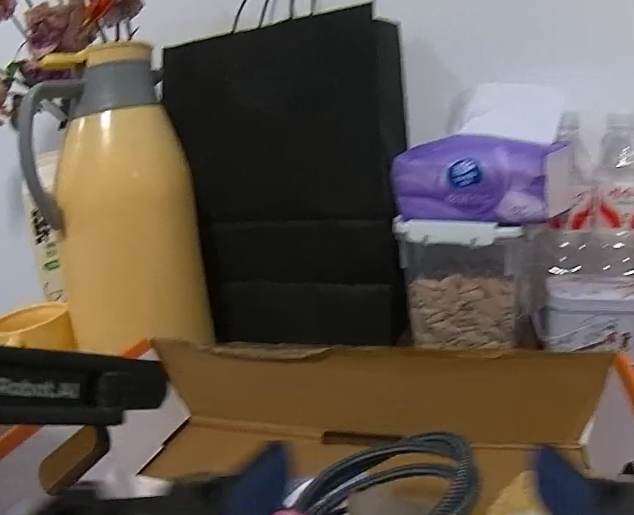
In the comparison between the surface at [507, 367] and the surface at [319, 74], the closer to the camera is the surface at [507, 367].
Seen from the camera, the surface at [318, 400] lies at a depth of 34.9 cm.
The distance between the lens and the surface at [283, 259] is 53.0 cm.
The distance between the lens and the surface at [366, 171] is 47.6 cm.
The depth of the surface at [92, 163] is 42.0 cm.
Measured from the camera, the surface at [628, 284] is 42.4 cm away.
